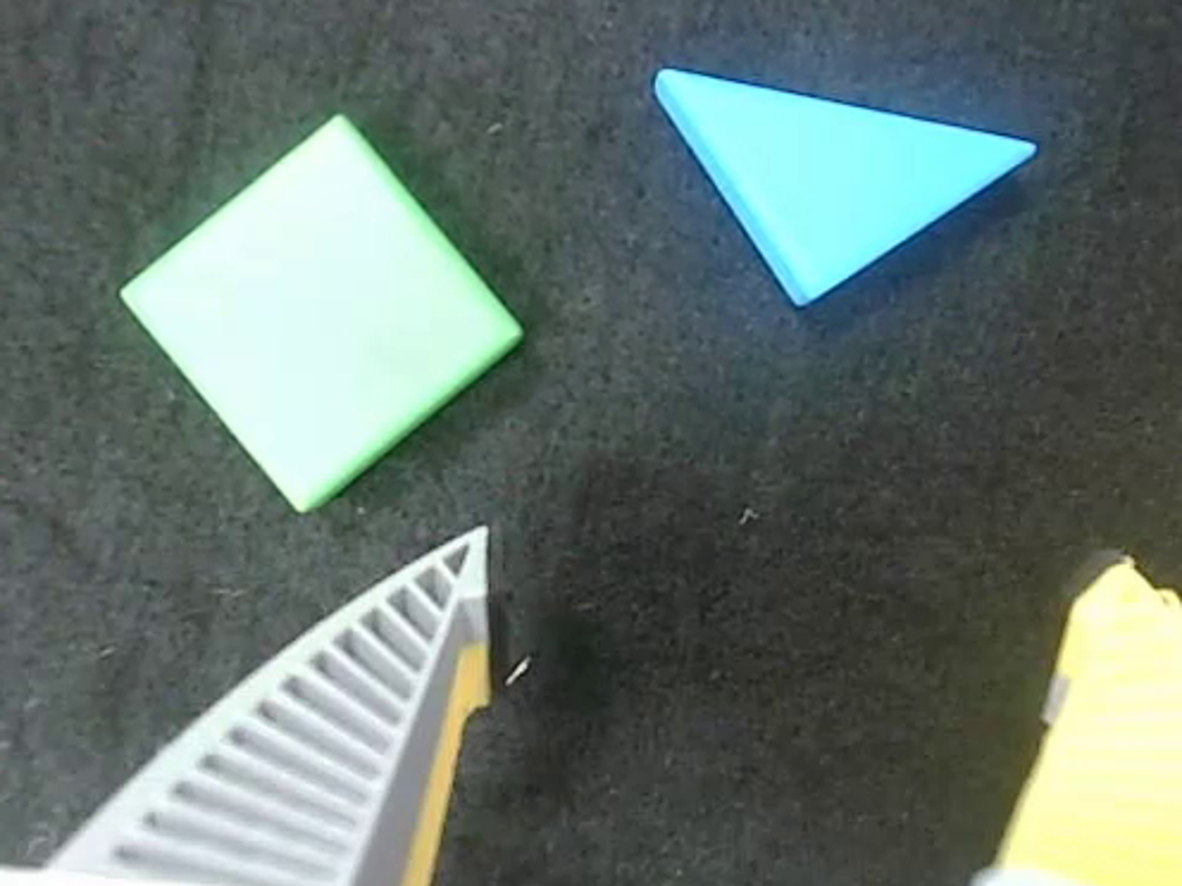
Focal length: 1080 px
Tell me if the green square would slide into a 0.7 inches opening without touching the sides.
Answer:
No
